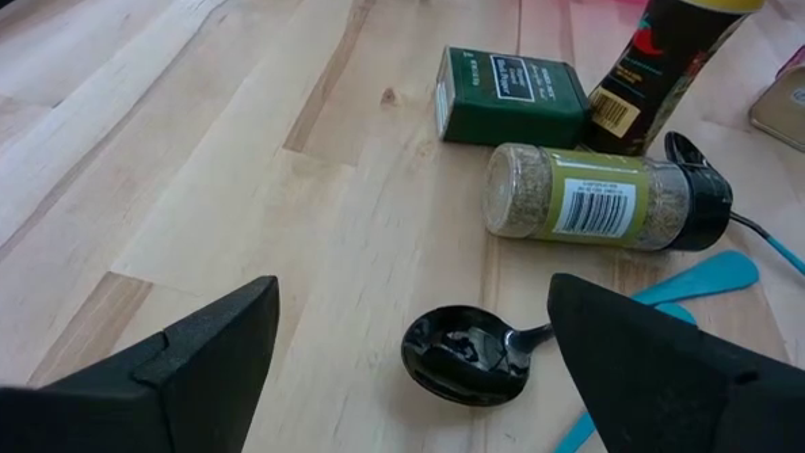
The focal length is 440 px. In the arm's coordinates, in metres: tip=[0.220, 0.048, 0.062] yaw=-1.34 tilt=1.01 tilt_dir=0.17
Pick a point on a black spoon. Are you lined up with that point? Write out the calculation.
Black spoon: pixel (466, 353)
Where the gripper would land, going straight down: (383, 389)
Error right in the picture ≈ 0.028 m
Error up in the picture ≈ 0.006 m
Picture right, in the arm's axes = (cos(yaw), sin(yaw)) = (cos(-1.34), sin(-1.34)) = (0.229, -0.973)
Picture up, in the arm's axes = (-sin(yaw), cos(yaw)) = (0.973, 0.229)
Move = error right × picture right + error up × picture up = 0.028 × (0.229, -0.973) + 0.006 × (0.973, 0.229) = (0.012, -0.026) m
Goal = tip + move = (0.220, 0.048) + (0.012, -0.026) = (0.232, 0.022) m
Distance to move = √(0.012² + (-0.026)²) = 0.029 m
Lined up (within 0.02 m)? 0.029 ≥ 0.02, so no
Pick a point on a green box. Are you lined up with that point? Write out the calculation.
Green box: pixel (511, 98)
Where the gripper would land, going straight down: (383, 389)
Error right in the picture ≈ 0.070 m
Error up in the picture ≈ 0.149 m
Picture right, in the arm's axes = (cos(yaw), sin(yaw)) = (cos(-1.34), sin(-1.34)) = (0.229, -0.973)
Picture up, in the arm's axes = (-sin(yaw), cos(yaw)) = (0.973, 0.229)
Move = error right × picture right + error up × picture up = 0.070 × (0.229, -0.973) + 0.149 × (0.973, 0.229) = (0.161, -0.034) m
Goal = tip + move = (0.220, 0.048) + (0.161, -0.034) = (0.381, 0.014) m
Distance to move = √(0.161² + (-0.034)²) = 0.165 m
Lined up (within 0.02 m)? 0.165 ≥ 0.02, so no
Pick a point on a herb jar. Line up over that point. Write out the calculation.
Herb jar: pixel (644, 204)
Where the gripper would land, going straight down: (383, 389)
Error right in the picture ≈ 0.116 m
Error up in the picture ≈ 0.072 m
Picture right, in the arm's axes = (cos(yaw), sin(yaw)) = (cos(-1.34), sin(-1.34)) = (0.229, -0.973)
Picture up, in the arm's axes = (-sin(yaw), cos(yaw)) = (0.973, 0.229)
Move = error right × picture right + error up × picture up = 0.116 × (0.229, -0.973) + 0.072 × (0.973, 0.229) = (0.097, -0.096) m
Goal = tip + move = (0.220, 0.048) + (0.097, -0.096) = (0.317, -0.048) m
Distance to move = √(0.097² + (-0.096)²) = 0.136 m
Lined up already (within 0.02 m)? 0.136 ≥ 0.02, so no
